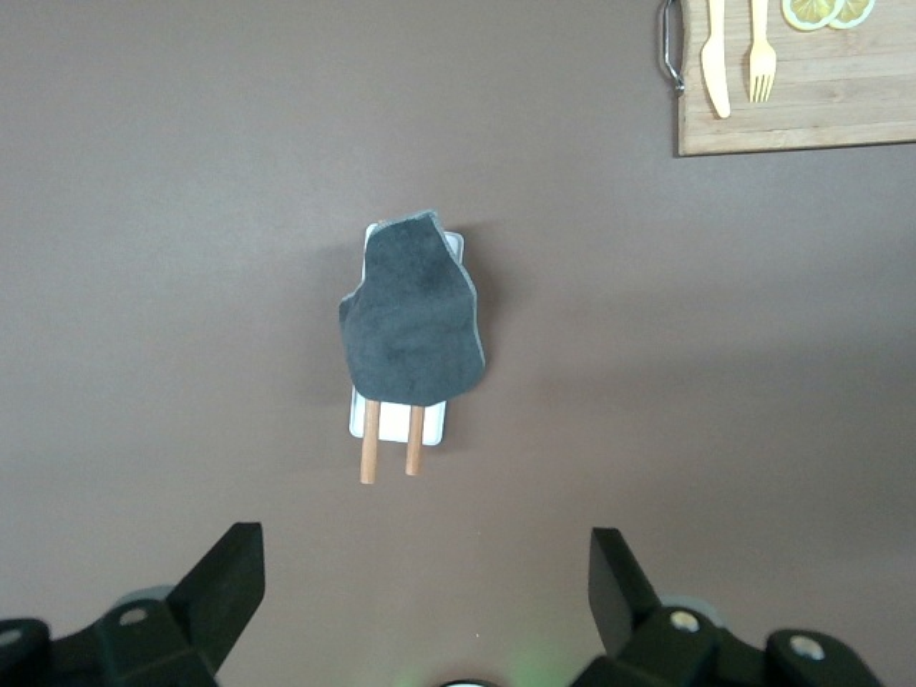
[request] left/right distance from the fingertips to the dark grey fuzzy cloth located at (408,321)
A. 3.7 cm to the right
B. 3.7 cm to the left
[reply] B
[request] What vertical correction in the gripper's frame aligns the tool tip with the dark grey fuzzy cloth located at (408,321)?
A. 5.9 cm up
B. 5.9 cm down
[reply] A
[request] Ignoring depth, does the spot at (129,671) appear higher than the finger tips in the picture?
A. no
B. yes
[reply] A
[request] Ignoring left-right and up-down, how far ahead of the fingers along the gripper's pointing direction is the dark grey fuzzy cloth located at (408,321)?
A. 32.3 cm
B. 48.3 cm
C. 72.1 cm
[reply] A
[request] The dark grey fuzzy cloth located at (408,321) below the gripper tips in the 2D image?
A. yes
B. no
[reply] B
